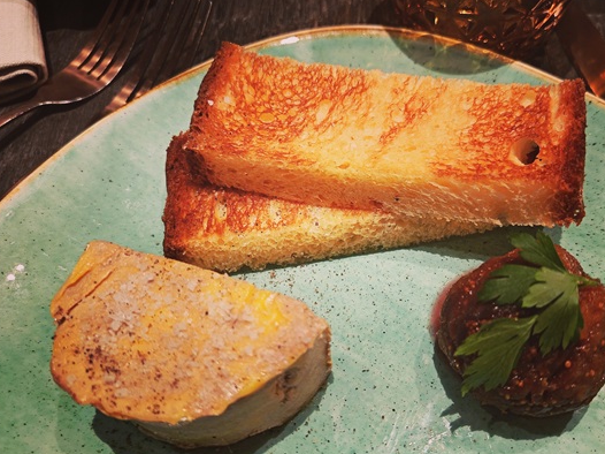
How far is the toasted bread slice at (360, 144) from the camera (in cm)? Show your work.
Edge pixels: (191, 116), (586, 159)
Physical size ~ 12.0 cm
Size in the image = sqrt((586 - 191)**2 + (159 - 116)**2) = 397 px
Focal length ~ 570 px
Depth = focal length * physical size / size in the image = 570 * 12.0 / 397 = 17.2 cm
